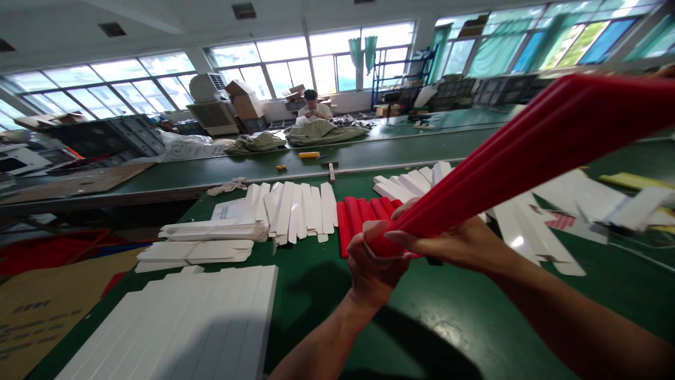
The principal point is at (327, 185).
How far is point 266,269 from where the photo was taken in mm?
510

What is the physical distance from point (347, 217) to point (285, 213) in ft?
0.829

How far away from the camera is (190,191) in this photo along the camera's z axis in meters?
1.150

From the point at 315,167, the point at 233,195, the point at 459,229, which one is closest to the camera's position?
the point at 459,229

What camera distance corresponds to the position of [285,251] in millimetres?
597

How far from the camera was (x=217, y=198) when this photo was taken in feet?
3.148

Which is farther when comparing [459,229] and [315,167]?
[315,167]

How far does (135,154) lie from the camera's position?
2391 millimetres

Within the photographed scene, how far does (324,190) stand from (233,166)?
45.13 inches

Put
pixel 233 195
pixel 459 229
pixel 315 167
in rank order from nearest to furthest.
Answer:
1. pixel 459 229
2. pixel 233 195
3. pixel 315 167

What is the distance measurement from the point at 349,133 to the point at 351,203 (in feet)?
4.291

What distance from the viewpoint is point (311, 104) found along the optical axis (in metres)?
2.272

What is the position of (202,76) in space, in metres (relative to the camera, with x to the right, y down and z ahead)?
(-3.313, -3.822, 4.286)

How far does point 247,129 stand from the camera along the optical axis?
552.5cm

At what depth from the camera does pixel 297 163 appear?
1374 millimetres

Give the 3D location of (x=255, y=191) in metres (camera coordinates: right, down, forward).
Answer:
(-0.397, 0.045, 0.912)

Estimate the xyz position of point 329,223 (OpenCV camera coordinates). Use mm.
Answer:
(12, 214, 675)

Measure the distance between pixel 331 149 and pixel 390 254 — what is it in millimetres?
1422

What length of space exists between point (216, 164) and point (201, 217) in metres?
0.969

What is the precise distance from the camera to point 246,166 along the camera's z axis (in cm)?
156.2

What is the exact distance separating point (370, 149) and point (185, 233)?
1.541 m
